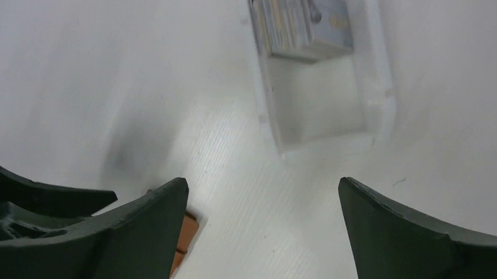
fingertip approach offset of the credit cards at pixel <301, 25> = 158mm
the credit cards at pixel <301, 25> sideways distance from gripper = right: 34mm
